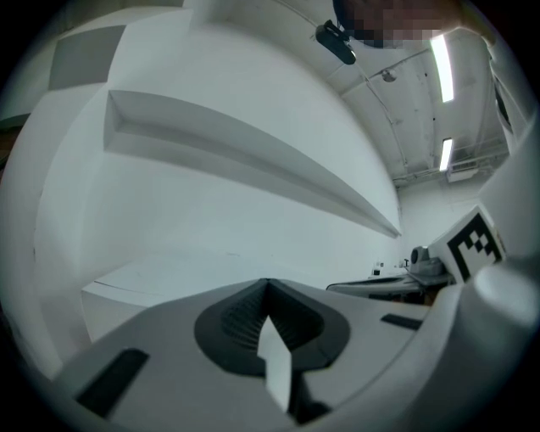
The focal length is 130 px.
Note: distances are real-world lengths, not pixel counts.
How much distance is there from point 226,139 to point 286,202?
39.6cm

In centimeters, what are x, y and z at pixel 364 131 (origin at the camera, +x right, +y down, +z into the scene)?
(132.7, -117.9, 135.4)

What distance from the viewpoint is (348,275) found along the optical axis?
92.8 cm

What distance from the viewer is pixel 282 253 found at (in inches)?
22.99

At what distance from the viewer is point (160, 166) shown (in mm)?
353

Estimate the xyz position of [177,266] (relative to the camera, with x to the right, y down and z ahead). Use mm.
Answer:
(-301, 166, 348)

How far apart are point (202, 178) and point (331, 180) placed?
680 millimetres

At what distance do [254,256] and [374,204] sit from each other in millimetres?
1194

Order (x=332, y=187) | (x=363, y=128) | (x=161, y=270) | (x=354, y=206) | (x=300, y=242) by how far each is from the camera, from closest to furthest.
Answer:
(x=161, y=270), (x=300, y=242), (x=332, y=187), (x=354, y=206), (x=363, y=128)

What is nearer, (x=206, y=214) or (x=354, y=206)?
(x=206, y=214)

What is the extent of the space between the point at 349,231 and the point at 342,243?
173mm

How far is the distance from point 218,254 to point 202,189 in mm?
241

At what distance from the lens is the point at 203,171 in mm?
439

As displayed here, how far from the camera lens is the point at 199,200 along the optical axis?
42.0 centimetres

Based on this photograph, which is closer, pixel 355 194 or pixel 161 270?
pixel 161 270

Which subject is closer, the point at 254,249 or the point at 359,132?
the point at 254,249

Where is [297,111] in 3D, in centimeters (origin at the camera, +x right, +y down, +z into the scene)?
(13.9, -53.8, 54.3)

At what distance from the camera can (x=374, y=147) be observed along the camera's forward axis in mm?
1501

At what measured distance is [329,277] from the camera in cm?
76.7

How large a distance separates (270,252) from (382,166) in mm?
2299

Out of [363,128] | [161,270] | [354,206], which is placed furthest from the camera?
[363,128]

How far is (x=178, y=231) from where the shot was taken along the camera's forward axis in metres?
0.37

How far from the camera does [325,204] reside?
838 mm
